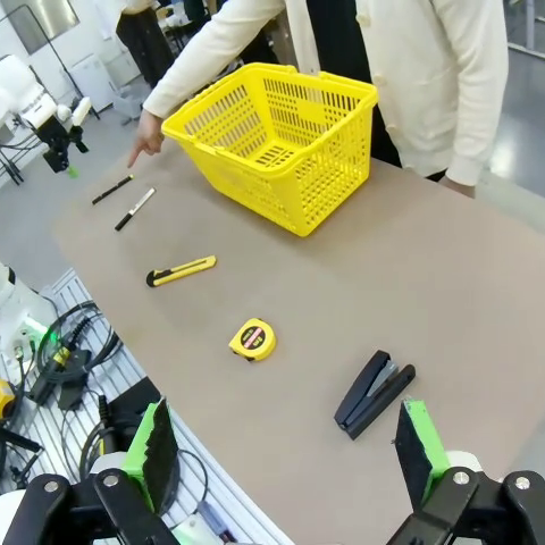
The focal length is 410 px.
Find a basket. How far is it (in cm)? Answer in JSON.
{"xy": [278, 136], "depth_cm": 89.3}
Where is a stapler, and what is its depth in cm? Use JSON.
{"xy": [379, 383], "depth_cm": 51.1}
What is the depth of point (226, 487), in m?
0.640
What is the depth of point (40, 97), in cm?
70.8
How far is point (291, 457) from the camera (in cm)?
50.8
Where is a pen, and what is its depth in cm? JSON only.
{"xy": [142, 201], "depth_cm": 93.7}
